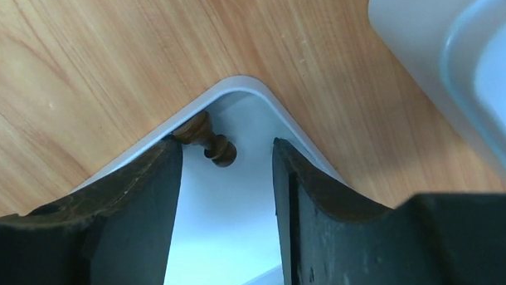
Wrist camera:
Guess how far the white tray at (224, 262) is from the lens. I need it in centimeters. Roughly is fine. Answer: 18 centimetres
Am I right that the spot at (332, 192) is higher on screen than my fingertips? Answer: no
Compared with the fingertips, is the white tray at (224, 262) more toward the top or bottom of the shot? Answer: bottom
